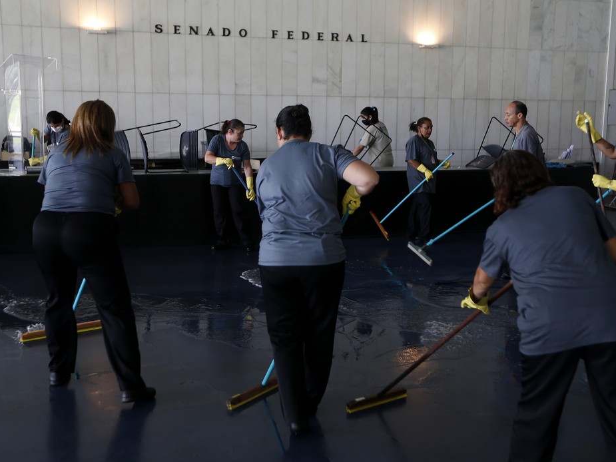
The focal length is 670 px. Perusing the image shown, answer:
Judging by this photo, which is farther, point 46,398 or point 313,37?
point 313,37

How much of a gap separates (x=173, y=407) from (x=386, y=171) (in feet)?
19.3

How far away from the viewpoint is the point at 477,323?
201 inches

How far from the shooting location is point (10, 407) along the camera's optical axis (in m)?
3.61

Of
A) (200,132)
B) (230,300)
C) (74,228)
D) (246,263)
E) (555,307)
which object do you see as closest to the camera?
(555,307)

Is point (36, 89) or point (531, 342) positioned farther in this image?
point (36, 89)

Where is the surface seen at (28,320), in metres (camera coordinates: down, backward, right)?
(0.69, -5.14, -2.14)

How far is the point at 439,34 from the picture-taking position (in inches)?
470

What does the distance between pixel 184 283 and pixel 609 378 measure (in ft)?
15.0

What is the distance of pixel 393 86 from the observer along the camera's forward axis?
1175 centimetres

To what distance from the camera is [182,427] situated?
134 inches

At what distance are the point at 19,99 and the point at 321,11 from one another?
549 cm

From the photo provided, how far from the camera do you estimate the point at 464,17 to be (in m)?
12.0

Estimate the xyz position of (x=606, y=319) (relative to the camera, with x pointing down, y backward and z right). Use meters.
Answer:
(0.32, -2.38, 1.07)

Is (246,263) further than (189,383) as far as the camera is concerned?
Yes

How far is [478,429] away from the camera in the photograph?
3.38 m

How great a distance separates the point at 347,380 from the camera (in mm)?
4021

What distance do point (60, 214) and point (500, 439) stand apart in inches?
99.1

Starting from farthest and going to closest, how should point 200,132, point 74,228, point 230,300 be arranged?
point 200,132, point 230,300, point 74,228

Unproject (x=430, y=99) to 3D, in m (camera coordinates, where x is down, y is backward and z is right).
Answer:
(-2.37, -12.00, 2.20)

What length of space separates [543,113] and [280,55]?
17.0 feet

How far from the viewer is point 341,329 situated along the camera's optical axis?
5006mm

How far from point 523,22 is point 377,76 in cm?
307
